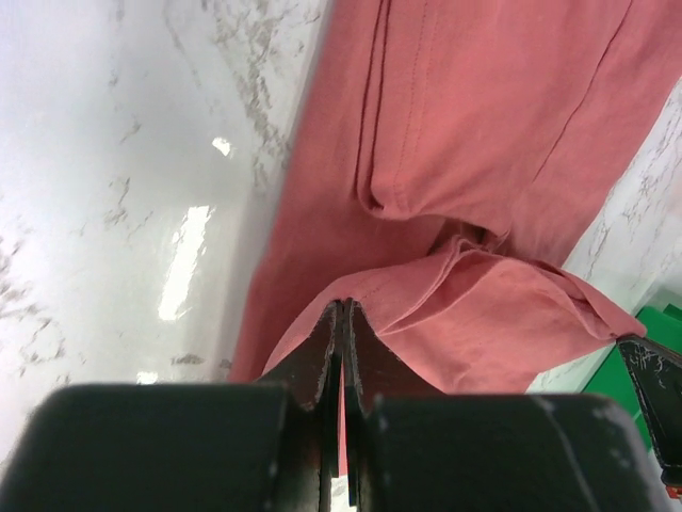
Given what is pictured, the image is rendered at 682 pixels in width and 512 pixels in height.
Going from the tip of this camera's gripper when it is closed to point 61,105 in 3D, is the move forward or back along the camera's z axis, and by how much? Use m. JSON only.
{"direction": "back", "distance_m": 0.021}

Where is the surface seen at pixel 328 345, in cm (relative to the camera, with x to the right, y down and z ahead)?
(-0.4, 2.1, 10.3)

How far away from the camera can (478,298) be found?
0.250 meters

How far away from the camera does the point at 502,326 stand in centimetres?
27.5

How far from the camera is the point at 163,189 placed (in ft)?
0.513

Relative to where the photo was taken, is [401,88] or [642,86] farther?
[642,86]

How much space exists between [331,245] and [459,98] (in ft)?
0.294

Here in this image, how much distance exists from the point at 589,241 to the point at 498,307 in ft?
0.468

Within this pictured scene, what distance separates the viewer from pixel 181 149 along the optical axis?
15.3cm

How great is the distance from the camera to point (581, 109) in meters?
0.237

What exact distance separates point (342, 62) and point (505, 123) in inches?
3.94

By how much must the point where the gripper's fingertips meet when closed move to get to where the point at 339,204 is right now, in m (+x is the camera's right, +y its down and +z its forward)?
(-0.002, -0.043, 0.041)

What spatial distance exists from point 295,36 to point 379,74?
37 millimetres

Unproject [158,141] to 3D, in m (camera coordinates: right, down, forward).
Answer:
(-0.067, -0.041, 0.147)

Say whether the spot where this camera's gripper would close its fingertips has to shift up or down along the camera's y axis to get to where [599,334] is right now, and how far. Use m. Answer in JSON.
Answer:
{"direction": "down", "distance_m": 0.031}

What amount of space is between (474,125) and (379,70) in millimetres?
63

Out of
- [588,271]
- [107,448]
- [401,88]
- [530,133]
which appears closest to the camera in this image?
[107,448]

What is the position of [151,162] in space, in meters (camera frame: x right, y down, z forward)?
(-0.070, -0.034, 0.150)

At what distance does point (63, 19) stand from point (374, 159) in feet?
0.387

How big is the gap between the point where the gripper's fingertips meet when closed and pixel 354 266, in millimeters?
66

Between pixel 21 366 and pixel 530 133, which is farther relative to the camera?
pixel 530 133

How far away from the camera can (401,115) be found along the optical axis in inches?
7.13

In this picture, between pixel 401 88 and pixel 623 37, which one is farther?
pixel 623 37

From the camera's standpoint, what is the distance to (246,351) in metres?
0.208

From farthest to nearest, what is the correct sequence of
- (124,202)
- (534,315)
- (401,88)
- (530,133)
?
(534,315)
(530,133)
(401,88)
(124,202)

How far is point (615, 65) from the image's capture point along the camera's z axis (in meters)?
0.234

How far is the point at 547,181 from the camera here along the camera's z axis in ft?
0.819
